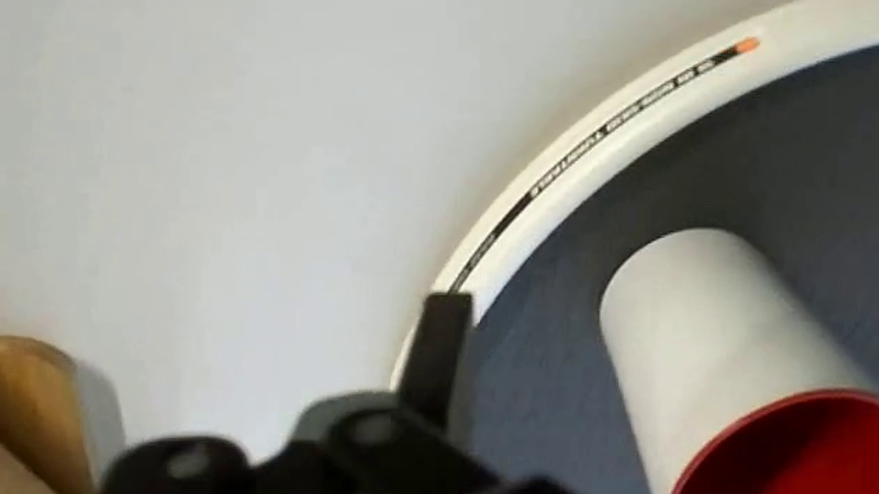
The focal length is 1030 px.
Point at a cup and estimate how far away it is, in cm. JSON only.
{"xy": [780, 449], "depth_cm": 37.0}
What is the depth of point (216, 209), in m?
0.37
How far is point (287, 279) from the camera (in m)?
0.39
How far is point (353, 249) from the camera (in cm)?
39.2
